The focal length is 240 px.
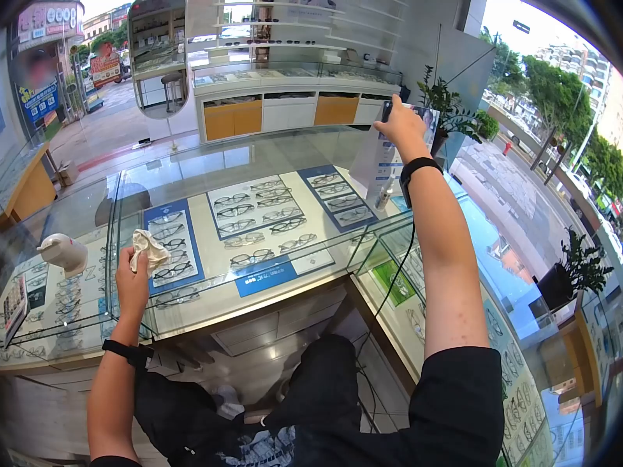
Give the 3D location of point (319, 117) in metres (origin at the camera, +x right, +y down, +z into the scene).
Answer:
(0.108, -1.350, 2.543)

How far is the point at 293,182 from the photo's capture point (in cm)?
98.0

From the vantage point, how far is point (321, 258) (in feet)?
2.55

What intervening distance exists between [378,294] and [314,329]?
2.210 feet

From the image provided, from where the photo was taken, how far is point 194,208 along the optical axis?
0.82 metres

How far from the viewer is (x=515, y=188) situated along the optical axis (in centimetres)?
403.4

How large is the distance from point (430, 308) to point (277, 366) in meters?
1.06

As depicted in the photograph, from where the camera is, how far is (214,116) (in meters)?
1.94

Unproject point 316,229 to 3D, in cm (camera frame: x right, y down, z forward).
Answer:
(1.9, -1.4, 83.8)

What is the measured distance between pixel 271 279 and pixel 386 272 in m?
0.39

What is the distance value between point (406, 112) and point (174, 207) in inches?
32.88

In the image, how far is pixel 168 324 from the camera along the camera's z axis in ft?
1.81

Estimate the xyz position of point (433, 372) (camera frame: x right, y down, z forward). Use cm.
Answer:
(14.1, 15.5, 21.1)

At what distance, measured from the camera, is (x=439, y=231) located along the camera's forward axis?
303 mm

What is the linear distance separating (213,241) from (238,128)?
1837 millimetres

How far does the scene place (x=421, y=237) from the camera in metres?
0.34

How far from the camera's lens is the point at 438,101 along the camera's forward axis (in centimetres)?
191.6
